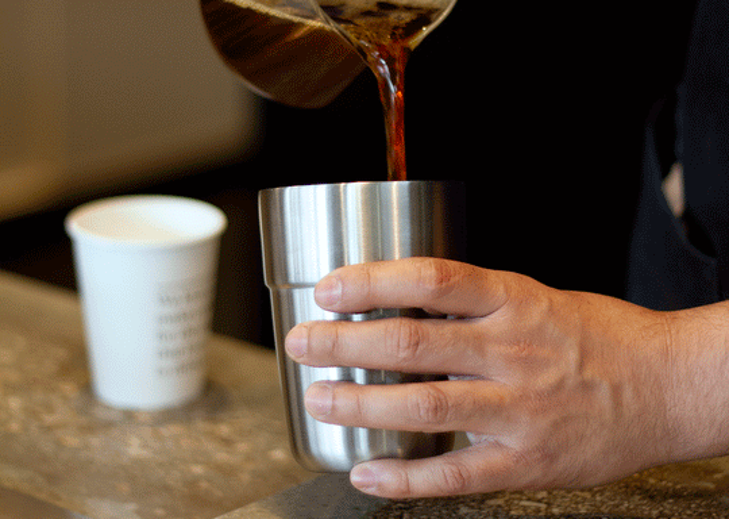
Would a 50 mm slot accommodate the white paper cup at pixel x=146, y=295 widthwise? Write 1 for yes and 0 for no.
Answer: 0
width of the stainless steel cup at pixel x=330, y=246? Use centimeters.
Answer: Something like 7.5 cm.
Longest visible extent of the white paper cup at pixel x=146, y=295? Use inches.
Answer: It measures roughly 4.4 in.
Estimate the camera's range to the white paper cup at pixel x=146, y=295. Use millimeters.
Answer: Roughly 717 mm from the viewpoint.
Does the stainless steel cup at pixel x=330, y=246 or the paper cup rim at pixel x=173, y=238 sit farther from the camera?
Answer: Probably the paper cup rim.
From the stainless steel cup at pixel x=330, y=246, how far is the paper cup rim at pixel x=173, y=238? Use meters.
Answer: It's about 0.226 m.
